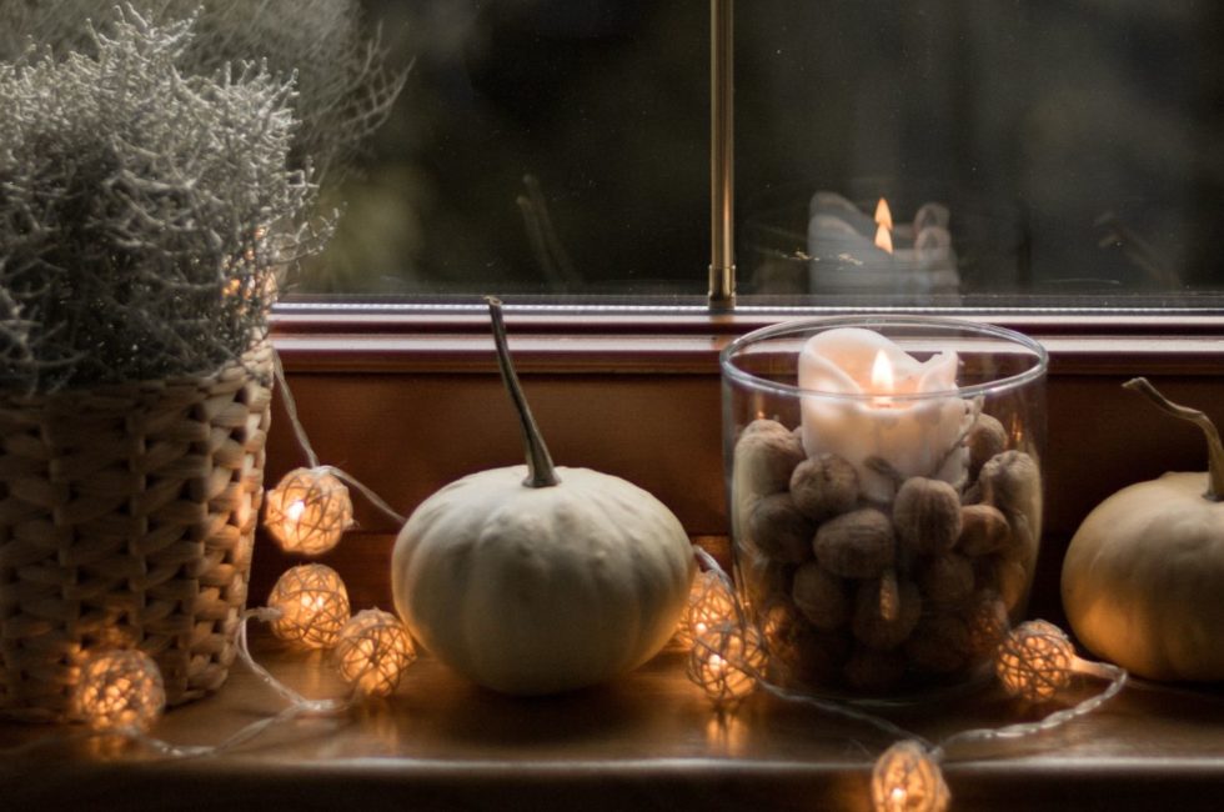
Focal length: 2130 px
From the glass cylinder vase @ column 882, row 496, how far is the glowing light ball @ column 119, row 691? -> Looks like 0.352m.
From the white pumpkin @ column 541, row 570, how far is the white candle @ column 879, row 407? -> Looks like 0.170m.
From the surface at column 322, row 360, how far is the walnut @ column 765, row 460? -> Looks like 0.256m.
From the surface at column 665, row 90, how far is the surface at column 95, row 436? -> Looks like 0.372m.
